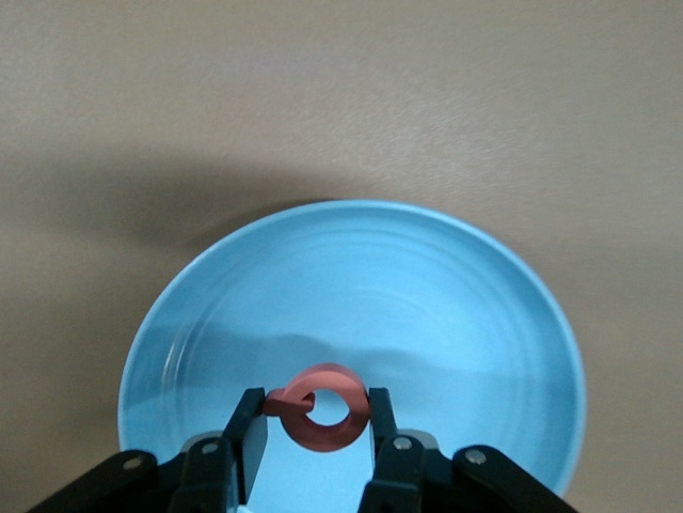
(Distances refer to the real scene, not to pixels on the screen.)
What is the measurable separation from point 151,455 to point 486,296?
13.9cm

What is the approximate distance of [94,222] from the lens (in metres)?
0.175

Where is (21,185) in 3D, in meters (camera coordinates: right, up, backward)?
(-0.134, 0.030, -0.170)

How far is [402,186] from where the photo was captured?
178 mm

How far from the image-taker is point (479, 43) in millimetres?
169

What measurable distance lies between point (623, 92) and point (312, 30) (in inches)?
5.29

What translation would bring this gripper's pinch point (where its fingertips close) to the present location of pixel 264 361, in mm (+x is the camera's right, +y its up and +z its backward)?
(-25, 13, -23)

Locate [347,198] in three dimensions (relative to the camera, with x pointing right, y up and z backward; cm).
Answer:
(0.2, 2.6, -17.8)

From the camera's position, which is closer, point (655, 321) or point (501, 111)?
point (501, 111)

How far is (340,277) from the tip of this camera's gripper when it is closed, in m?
0.055

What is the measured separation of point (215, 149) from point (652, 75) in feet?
0.616

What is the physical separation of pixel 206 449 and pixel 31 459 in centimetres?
14.2

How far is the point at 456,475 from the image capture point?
0.349 ft

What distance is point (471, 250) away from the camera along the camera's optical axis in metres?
0.168

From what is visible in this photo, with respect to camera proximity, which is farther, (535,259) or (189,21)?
(535,259)

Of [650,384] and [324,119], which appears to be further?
[650,384]

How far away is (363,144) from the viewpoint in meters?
0.174

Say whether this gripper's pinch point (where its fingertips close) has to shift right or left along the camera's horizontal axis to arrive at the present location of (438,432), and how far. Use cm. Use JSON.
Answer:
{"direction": "right", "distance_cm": 5.6}

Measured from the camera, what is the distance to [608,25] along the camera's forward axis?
0.556 feet

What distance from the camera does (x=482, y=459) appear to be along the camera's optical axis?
0.105 meters

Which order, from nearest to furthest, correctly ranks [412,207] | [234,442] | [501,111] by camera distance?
1. [234,442]
2. [412,207]
3. [501,111]

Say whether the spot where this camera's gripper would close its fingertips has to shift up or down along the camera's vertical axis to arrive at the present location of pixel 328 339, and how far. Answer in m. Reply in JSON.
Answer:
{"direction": "up", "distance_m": 0.023}

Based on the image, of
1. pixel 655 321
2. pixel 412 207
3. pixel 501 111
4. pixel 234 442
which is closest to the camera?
pixel 234 442

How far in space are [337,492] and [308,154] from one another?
6.29 inches

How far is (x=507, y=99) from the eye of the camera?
173mm

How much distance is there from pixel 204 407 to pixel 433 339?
109 millimetres

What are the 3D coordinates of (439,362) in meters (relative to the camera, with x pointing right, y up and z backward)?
(0.044, -0.048, -0.190)
